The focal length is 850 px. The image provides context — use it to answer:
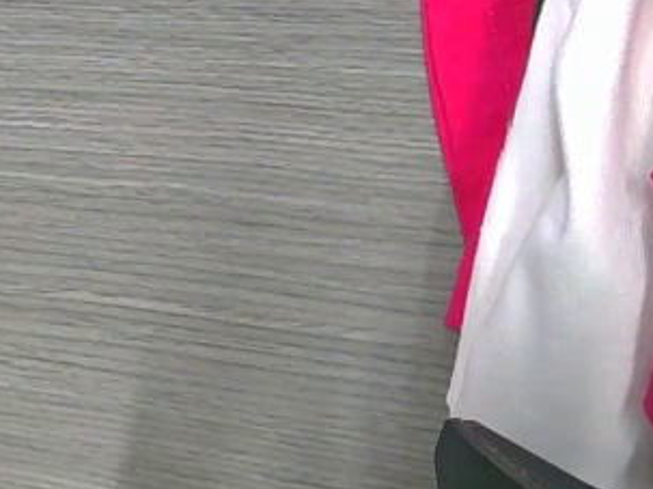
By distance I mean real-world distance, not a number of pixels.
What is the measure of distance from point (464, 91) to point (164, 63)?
88 millimetres

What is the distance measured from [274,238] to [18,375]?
0.084m

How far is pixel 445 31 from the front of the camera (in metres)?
0.245

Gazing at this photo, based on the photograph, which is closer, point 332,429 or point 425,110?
point 332,429

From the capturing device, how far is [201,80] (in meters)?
0.254

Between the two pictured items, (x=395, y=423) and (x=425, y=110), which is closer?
(x=395, y=423)

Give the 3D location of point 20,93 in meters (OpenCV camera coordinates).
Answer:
(-0.096, -0.048, 0.261)

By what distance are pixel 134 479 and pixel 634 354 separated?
0.130 metres

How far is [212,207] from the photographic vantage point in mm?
241

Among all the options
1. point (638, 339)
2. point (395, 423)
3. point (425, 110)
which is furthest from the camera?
point (425, 110)

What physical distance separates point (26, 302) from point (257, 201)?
0.074 metres

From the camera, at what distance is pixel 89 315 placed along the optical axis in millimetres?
235

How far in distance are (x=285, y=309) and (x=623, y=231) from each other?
9.7 cm

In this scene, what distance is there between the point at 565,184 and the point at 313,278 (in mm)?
82

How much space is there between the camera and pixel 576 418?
0.161 metres

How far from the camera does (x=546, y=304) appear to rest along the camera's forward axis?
163 mm

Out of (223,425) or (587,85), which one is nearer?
(587,85)

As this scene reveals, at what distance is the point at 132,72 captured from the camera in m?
0.258

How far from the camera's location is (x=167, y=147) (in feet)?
0.815

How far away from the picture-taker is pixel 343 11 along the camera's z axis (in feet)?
0.835

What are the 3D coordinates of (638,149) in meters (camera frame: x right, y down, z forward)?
(0.056, -0.017, 0.166)

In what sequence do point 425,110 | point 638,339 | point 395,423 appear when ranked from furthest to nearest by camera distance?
point 425,110 → point 395,423 → point 638,339

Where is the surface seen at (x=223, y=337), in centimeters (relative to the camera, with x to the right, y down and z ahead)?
(-2.8, 2.5, 22.9)
